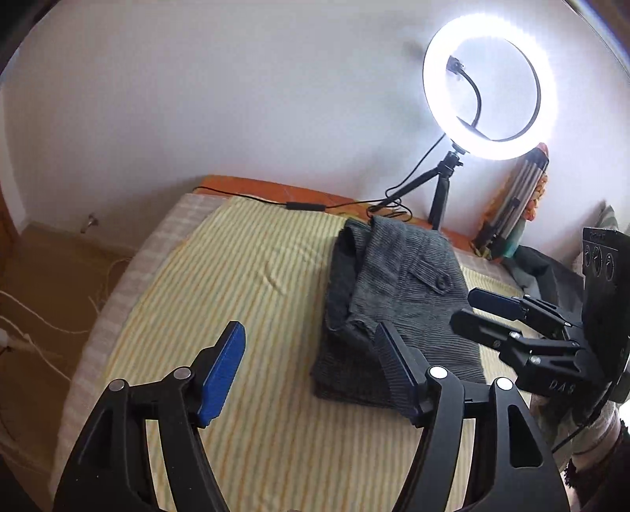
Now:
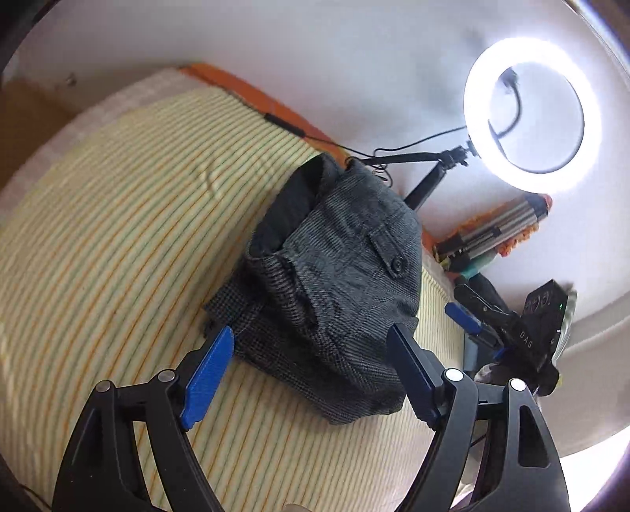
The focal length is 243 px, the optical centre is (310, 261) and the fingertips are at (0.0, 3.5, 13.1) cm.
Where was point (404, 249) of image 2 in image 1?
[442, 267]
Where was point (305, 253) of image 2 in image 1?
[367, 308]
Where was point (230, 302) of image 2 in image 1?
[329, 364]
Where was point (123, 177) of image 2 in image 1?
[203, 301]
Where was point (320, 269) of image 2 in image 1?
[383, 316]
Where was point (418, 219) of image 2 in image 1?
[445, 234]
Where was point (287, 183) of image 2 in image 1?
[332, 258]
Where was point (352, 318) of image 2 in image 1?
[419, 341]
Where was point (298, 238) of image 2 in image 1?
[358, 299]
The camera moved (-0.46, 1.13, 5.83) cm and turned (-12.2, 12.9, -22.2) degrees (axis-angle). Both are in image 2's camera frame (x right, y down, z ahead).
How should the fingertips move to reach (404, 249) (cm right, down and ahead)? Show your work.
Same point in image 1: (442, 267)
Lens distortion: too large to triangulate
Depth ≈ 26.6 cm
Right of the camera ≈ 10.9 cm
Down from the camera ≈ -1.3 cm
From the fingertips = (right, down, depth) − fingertips = (10.9, -1.3, 26.6) − (0.0, 3.5, 13.1) = (10.9, -4.8, 13.5) cm
Is that point where the fingertips would close? no
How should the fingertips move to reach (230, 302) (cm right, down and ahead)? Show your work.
Same point in image 1: (329, 364)
Lens distortion: too large to triangulate
Depth ≈ 14.9 cm
Right of the camera ≈ -5.1 cm
Down from the camera ≈ 2.6 cm
From the fingertips = (right, down, depth) − fingertips = (-5.1, 2.6, 14.9) − (0.0, 3.5, 13.1) = (-5.1, -0.9, 1.8) cm
Is that point where the fingertips would close? no
